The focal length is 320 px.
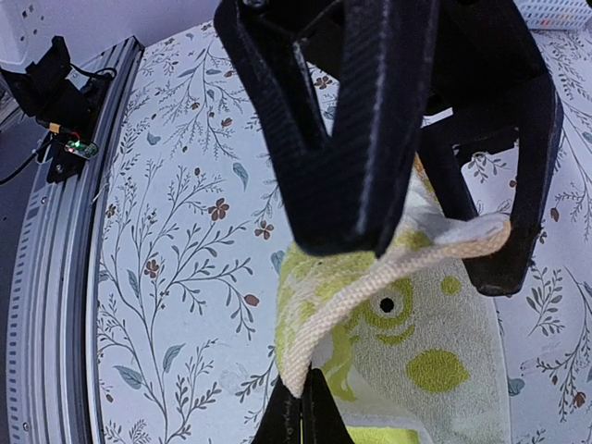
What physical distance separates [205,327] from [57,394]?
186mm

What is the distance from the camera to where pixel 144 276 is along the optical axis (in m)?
0.244

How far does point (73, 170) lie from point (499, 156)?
457 millimetres

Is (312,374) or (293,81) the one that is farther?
(312,374)

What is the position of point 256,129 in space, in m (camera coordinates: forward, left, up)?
(0.286, 0.038, 0.085)

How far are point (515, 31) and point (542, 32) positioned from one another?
1.274ft

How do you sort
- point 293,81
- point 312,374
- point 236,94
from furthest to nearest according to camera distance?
point 236,94 > point 312,374 > point 293,81

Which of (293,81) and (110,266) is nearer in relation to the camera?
(293,81)

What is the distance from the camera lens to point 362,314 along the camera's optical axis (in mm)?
197

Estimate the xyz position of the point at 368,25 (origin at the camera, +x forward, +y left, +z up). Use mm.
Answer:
(39, -10, 28)

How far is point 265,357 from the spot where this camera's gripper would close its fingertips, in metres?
0.116

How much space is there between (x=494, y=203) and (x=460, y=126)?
0.442 feet

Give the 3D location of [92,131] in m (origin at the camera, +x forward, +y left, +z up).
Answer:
(0.344, 0.269, 0.116)

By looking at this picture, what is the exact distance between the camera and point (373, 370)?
18.0 cm

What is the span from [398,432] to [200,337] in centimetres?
15.0

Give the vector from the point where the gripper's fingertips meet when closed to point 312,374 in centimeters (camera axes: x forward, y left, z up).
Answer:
(-0.8, -0.3, 0.7)

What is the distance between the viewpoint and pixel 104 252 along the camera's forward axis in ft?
0.868

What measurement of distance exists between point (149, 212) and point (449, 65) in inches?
10.46

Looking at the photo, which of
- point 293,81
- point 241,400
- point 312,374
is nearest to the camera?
point 293,81

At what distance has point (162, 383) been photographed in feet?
0.665

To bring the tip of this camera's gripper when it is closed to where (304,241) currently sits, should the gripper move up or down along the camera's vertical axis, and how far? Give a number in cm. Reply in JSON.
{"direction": "up", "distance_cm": 4.9}

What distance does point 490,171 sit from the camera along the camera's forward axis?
0.221 meters

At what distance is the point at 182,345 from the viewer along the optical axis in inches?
8.38

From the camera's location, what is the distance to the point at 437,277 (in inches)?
7.43

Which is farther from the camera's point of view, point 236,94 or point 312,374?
point 236,94

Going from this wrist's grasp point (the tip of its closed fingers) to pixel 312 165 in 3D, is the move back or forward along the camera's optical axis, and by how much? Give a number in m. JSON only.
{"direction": "back", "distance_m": 0.046}

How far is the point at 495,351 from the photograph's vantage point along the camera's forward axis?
0.165m
